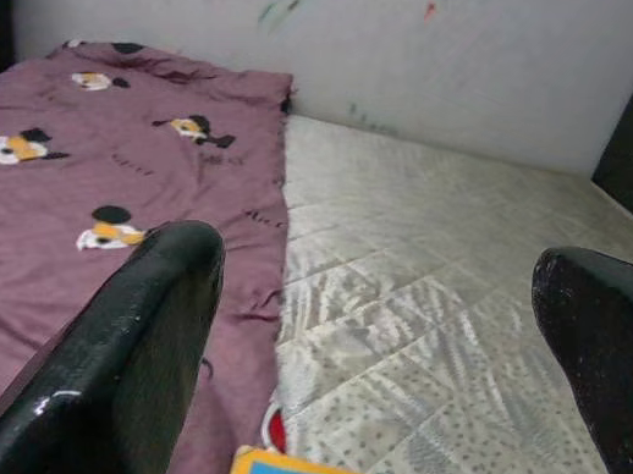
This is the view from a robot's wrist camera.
| d(point column 419, row 246, point column 275, row 342) (cm) | 42 |
| depth of point column 88, row 95 (cm) | 118 |
| measured depth of point column 337, row 229 (cm) | 94 |
| point column 88, row 95 / point column 557, row 221 distance (cm) | 120 |
